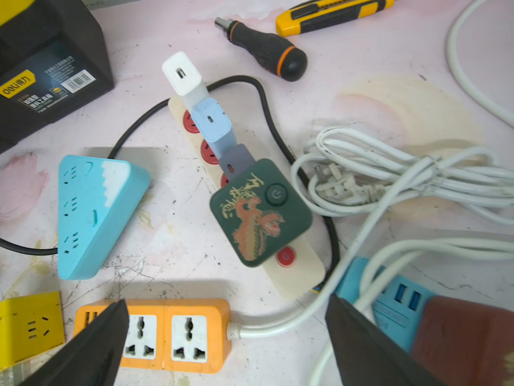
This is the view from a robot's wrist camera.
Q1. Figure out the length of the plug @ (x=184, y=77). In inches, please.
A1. 2.0 in

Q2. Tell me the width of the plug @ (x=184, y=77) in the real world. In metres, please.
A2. 0.027 m

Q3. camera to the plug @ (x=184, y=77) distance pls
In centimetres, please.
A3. 20.0 cm

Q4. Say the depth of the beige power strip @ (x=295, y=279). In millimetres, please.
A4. 187 mm

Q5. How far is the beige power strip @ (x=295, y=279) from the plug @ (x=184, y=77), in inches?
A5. 7.7 in

